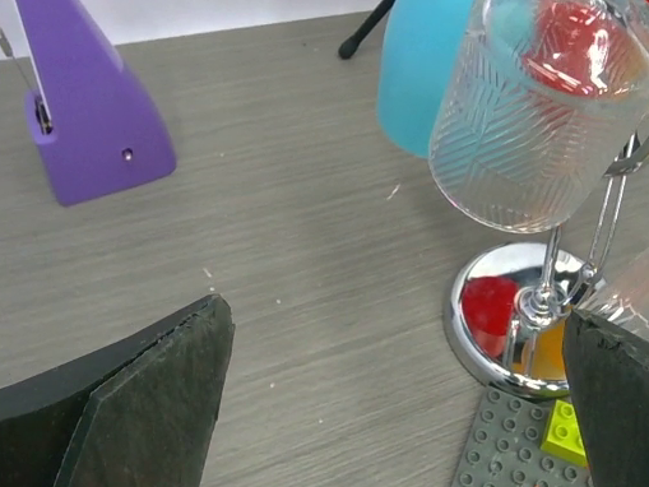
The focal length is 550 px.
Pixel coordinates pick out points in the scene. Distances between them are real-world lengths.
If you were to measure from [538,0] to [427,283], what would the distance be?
0.330 m

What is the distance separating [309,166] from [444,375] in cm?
25.4

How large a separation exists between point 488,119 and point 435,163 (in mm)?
38

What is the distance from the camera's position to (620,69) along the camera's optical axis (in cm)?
14.6

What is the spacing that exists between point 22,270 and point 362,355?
0.947 ft

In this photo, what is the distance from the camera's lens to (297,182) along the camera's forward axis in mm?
544

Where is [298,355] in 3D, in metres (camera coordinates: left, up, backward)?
(0.018, -0.085, -0.428)

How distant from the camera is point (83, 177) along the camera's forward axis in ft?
1.712

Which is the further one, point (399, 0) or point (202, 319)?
point (399, 0)

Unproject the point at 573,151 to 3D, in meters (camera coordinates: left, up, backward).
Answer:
(-0.078, 0.029, -0.164)

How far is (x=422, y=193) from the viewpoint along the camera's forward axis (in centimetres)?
53.1

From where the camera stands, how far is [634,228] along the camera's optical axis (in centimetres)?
49.2

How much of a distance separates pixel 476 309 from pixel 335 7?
514 mm

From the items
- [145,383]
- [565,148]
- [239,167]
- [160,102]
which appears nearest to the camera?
[145,383]

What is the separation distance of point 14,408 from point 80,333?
0.397m

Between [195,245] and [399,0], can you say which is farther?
[195,245]

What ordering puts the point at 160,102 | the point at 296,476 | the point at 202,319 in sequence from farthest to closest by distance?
the point at 160,102
the point at 296,476
the point at 202,319

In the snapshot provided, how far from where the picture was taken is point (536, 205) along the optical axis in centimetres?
18.7

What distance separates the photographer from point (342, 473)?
1.214ft

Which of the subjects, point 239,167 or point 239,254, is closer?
point 239,254

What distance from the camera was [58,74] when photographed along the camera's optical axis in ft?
1.504

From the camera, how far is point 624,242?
0.481 m

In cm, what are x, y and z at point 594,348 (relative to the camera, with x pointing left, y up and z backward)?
(-6.0, -2.3, -11.5)
